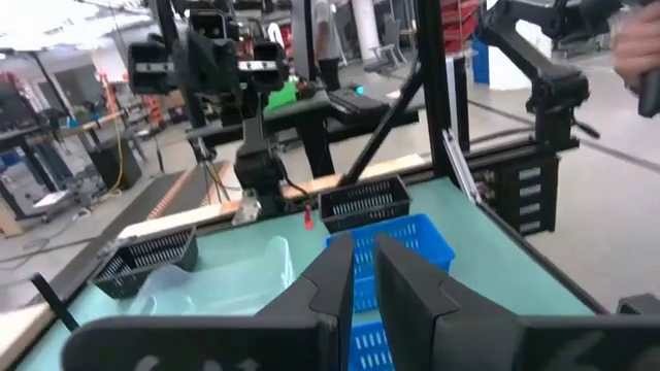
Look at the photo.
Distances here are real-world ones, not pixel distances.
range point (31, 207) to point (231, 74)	4.312 metres
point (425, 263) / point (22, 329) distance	0.392 metres
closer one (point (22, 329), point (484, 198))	point (22, 329)
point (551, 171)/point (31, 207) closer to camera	point (551, 171)
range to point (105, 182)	3.662 metres
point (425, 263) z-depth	0.081 metres
